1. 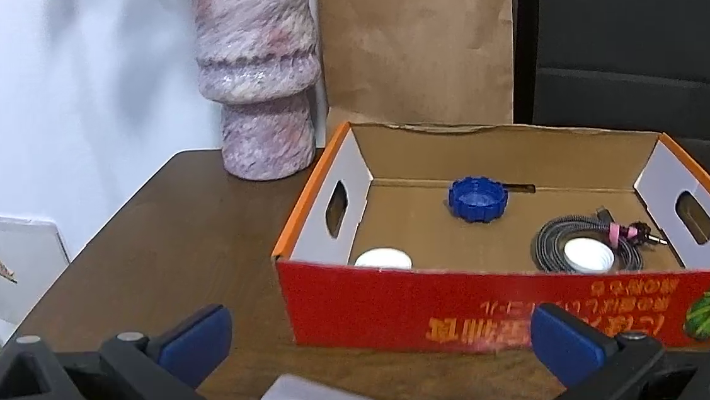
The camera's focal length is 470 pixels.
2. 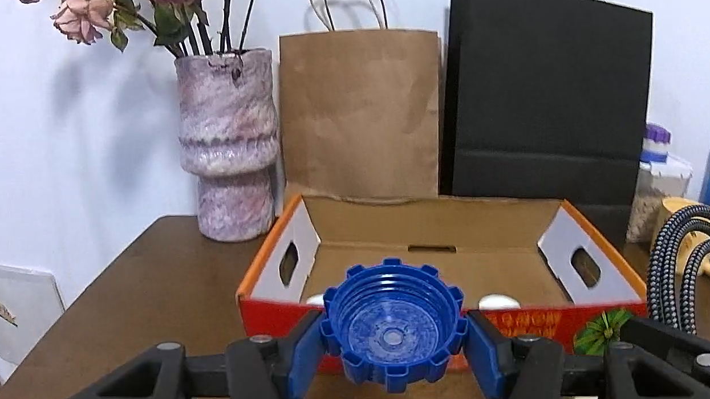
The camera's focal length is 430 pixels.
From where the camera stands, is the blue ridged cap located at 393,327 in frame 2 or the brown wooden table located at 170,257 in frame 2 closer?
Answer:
The blue ridged cap.
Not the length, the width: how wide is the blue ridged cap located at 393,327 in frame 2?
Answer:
Roughly 4.8 cm.
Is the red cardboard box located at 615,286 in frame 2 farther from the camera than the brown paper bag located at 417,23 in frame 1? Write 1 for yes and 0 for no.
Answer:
0
